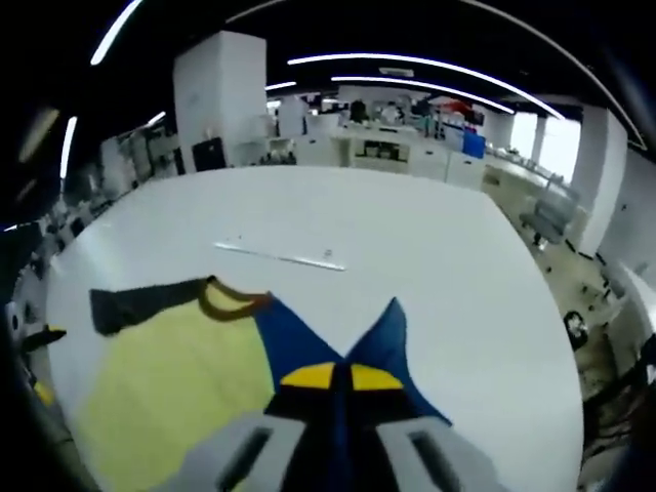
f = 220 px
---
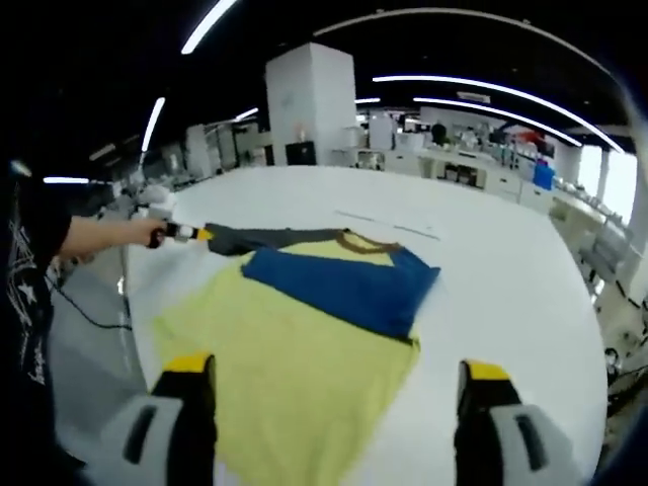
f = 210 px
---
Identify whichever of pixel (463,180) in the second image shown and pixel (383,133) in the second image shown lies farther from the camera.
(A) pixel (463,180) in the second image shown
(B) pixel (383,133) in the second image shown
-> (A) pixel (463,180) in the second image shown
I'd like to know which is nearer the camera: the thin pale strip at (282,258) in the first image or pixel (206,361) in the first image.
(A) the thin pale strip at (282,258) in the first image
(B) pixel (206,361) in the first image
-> (B) pixel (206,361) in the first image
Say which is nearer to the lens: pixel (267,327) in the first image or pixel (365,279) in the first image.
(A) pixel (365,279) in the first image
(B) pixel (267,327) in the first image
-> (B) pixel (267,327) in the first image
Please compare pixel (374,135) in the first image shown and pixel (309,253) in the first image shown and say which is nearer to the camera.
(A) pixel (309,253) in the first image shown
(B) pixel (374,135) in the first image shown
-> (A) pixel (309,253) in the first image shown
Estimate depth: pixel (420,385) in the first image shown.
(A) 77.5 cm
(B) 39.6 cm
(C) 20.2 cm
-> (C) 20.2 cm
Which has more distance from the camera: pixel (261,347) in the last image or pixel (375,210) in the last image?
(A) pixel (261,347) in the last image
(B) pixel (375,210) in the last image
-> (B) pixel (375,210) in the last image
